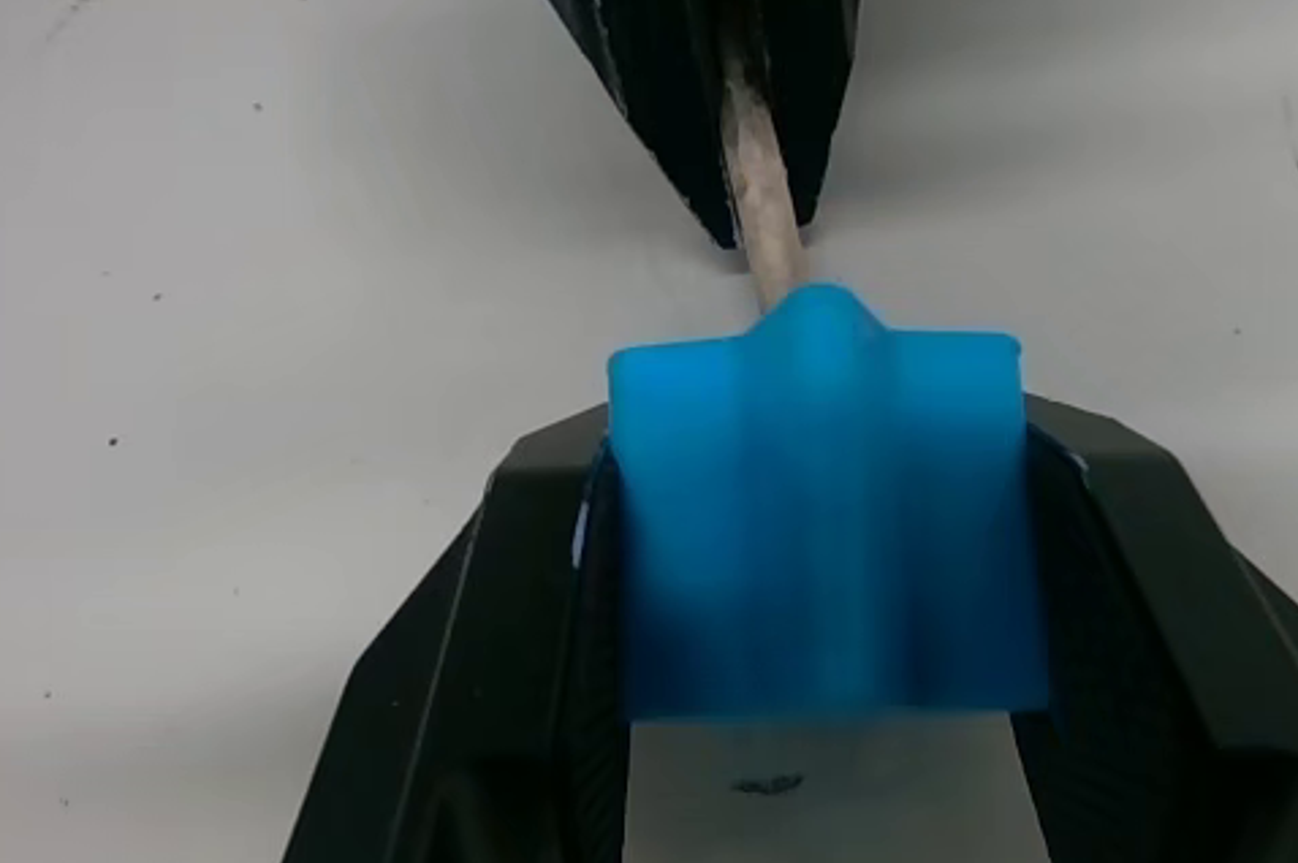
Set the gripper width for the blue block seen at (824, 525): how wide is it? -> I'd put it at 2.9 centimetres.
